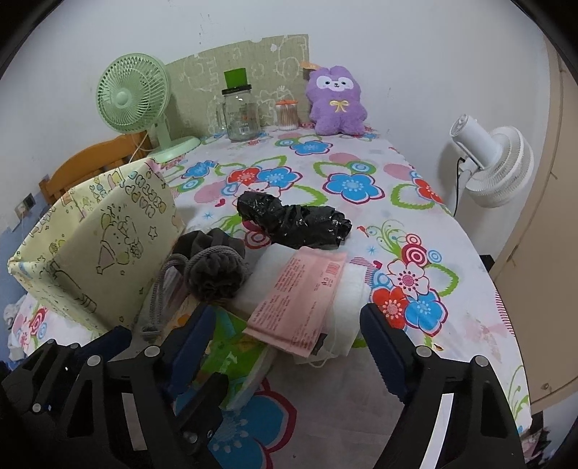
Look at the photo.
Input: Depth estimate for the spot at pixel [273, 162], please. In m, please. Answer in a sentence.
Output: Looking through the camera, the spot at pixel [273, 162] is about 0.368 m away.
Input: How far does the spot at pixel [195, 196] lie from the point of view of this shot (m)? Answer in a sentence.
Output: From the viewpoint of this photo, the spot at pixel [195, 196] is 0.309 m away.
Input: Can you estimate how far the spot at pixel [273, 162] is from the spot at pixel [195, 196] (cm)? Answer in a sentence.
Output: A straight line from the spot at pixel [195, 196] to the spot at pixel [273, 162] would be 14.6 cm long.
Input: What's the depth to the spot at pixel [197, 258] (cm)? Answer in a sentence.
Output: Looking through the camera, the spot at pixel [197, 258] is about 13.4 cm away.
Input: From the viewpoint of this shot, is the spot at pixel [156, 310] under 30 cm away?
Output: Yes
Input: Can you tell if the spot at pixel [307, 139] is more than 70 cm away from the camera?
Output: No
